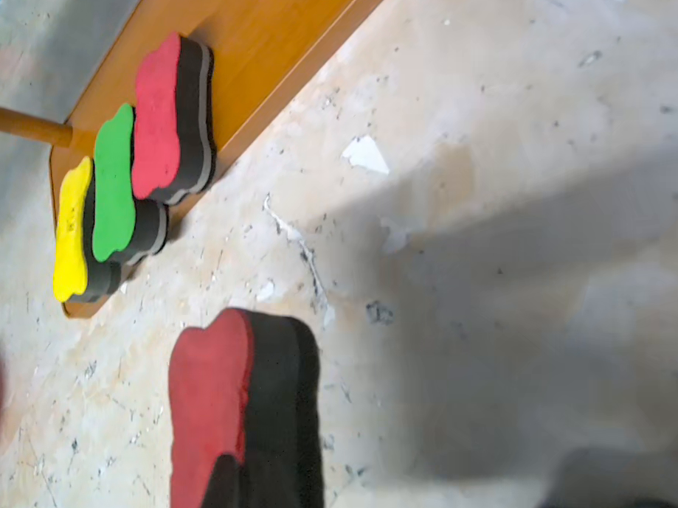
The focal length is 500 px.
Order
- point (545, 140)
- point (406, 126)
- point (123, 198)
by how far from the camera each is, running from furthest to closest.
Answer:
point (123, 198) > point (406, 126) > point (545, 140)

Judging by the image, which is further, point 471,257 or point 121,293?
point 121,293

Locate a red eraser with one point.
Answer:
(207, 379)

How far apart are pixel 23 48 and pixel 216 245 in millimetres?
386

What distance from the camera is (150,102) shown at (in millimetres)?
208

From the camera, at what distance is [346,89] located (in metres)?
0.181

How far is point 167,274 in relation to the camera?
9.20 inches

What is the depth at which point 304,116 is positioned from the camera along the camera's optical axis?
191mm

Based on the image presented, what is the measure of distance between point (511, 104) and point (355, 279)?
0.067 m

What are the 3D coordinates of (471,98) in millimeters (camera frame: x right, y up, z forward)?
(37, 44, 154)

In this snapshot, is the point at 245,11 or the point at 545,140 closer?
the point at 545,140

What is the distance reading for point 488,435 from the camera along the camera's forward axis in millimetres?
144

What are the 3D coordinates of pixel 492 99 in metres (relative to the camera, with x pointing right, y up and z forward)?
(0.042, 0.042, 0.150)

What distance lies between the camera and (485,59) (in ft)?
0.502

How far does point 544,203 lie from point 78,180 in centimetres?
21.7

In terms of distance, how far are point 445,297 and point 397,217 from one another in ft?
0.090

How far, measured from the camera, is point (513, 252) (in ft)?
0.473

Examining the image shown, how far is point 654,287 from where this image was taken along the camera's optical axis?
0.417 feet
